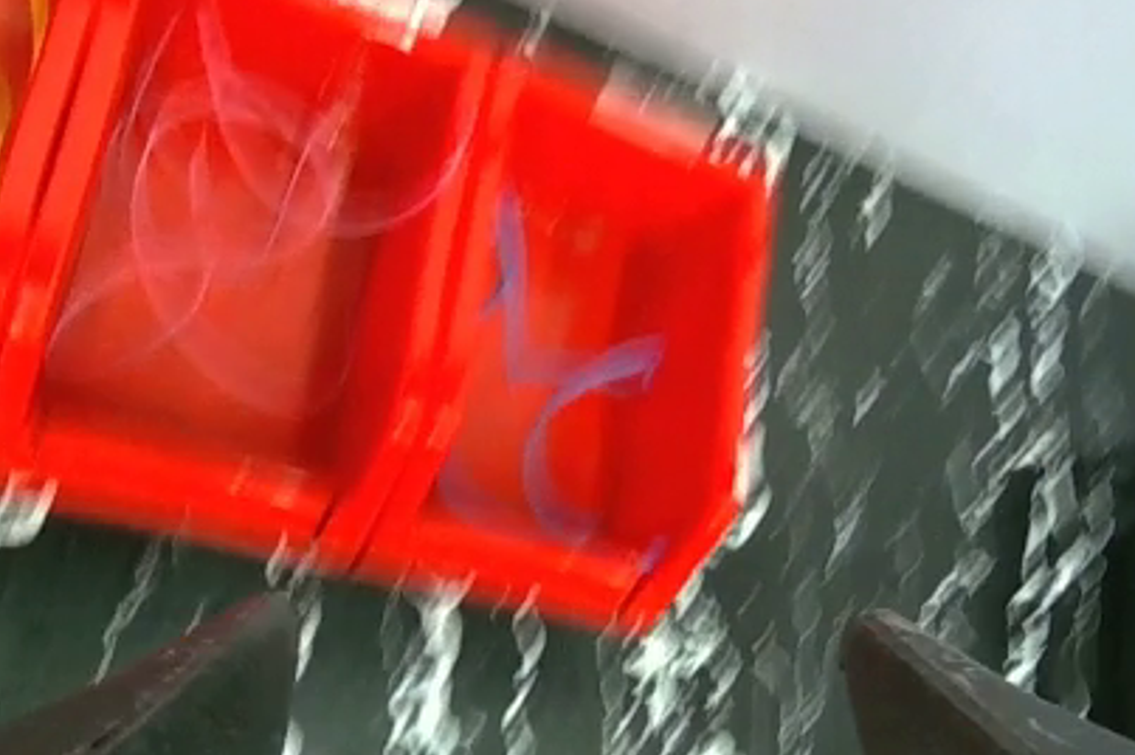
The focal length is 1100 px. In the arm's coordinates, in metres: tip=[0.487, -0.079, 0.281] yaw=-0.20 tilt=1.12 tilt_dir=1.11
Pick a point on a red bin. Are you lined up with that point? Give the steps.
Red bin: at (164, 480)
Where the gripper would land if lowered straight down: (211, 669)
Error right in the picture ~ -0.026 m
Error up in the picture ~ 0.057 m
Picture right, in the arm's axes = (cos(yaw), sin(yaw)) = (cos(-0.20), sin(-0.20)) = (0.980, -0.199)
Picture up, in the arm's axes = (-sin(yaw), cos(yaw)) = (0.199, 0.980)
Move = error right * picture right + error up * picture up = -0.026 * (0.980, -0.199) + 0.057 * (0.199, 0.980) = (-0.014, 0.061) m
Target = tip + move = (0.487, -0.079) + (-0.014, 0.061) = (0.473, -0.018) m
Distance to move = sqrt((-0.014)**2 + 0.061**2) = 0.063 m
Lined up (within 0.02 m)? 0.063 >= 0.02, so no
